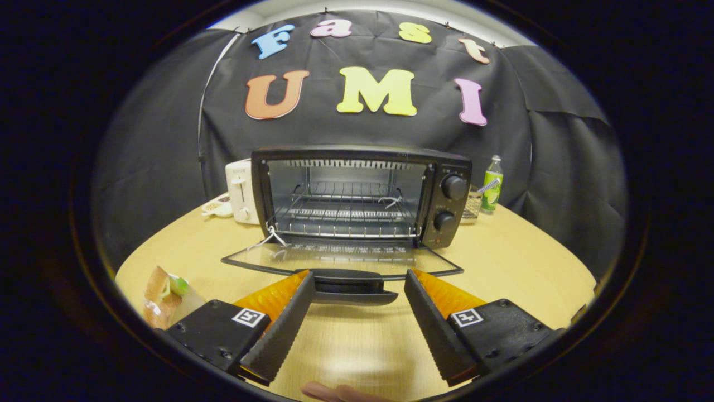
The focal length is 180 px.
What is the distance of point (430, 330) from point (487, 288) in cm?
19.2

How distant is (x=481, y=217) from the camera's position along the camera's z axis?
0.457 metres

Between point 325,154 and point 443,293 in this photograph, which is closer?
point 443,293

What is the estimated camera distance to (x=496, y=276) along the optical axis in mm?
214

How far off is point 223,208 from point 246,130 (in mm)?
451

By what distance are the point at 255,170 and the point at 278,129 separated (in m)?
0.555

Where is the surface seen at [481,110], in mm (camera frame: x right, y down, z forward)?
(563, -531, 595)

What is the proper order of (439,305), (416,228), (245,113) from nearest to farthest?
(439,305)
(416,228)
(245,113)

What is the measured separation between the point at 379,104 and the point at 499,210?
25.82 inches

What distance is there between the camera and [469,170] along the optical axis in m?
0.232

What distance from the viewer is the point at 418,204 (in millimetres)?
259

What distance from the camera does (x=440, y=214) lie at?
253 millimetres

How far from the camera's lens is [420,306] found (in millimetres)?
98

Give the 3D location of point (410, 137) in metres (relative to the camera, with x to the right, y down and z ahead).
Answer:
(0.195, -0.328, 0.662)

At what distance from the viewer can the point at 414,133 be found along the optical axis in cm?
65.6

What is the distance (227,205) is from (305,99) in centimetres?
56.0

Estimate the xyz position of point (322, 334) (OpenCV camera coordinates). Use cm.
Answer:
(-3.9, 14.3, 13.6)

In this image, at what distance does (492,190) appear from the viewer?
1.455 ft

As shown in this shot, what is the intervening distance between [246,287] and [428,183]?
0.968ft

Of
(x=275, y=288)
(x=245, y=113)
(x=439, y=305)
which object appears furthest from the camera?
(x=245, y=113)

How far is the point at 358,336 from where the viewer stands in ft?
0.450

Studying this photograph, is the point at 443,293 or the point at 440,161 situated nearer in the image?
the point at 443,293

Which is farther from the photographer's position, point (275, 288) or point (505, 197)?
point (505, 197)
